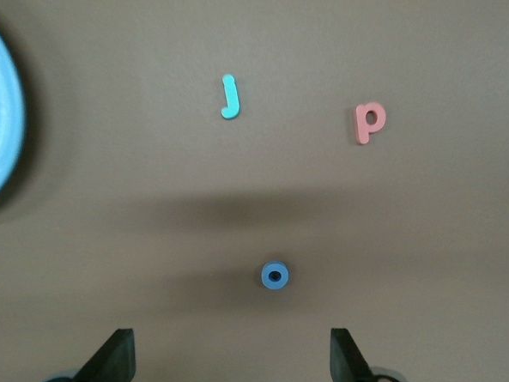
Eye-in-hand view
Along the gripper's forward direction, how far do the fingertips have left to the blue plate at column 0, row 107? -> The blue plate at column 0, row 107: 10.1 cm.
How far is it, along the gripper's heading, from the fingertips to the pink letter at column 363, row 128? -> Roughly 12.9 cm ahead of the tips.
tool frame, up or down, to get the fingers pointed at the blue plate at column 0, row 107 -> Move up.
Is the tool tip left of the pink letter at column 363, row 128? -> yes
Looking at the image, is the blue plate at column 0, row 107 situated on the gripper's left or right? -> Hmm, left.
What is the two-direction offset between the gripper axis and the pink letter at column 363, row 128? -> Go 10.3 cm right and 12.1 cm up.
